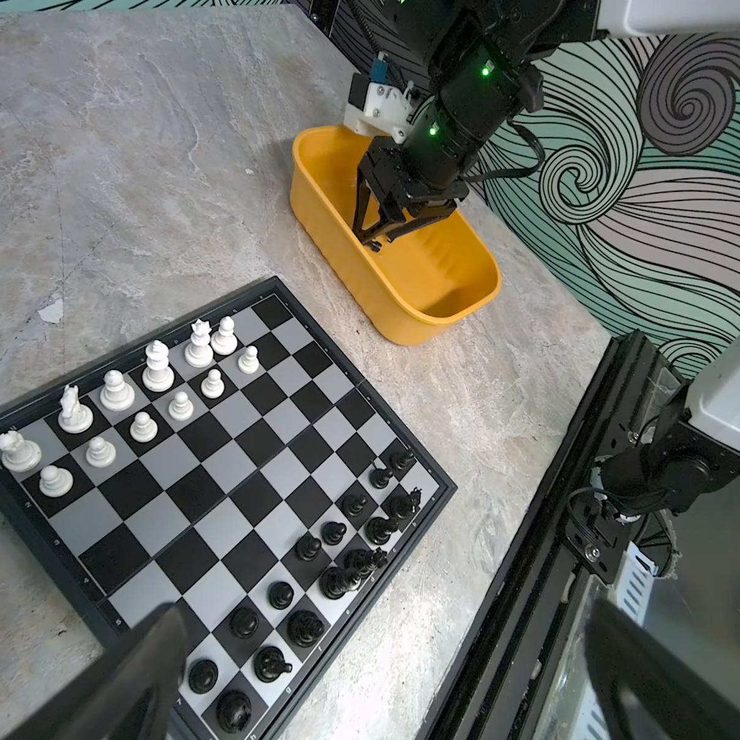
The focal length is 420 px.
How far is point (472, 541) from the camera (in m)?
0.381
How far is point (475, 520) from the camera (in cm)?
39.3
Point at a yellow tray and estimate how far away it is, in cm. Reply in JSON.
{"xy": [419, 283], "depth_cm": 50.0}
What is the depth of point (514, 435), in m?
0.461
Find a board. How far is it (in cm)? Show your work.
Pixel: (180, 525)
Opposite edges: (110, 354), (343, 644)
Apparent span = √((343 - 110)² + (644 - 354)²) = 372 px
True span ≈ 24.9 cm
Depth = focal length · true span / apparent span = 420 · 24.9 / 372 = 28.1 cm
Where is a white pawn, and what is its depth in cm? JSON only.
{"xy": [119, 391], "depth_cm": 28.2}
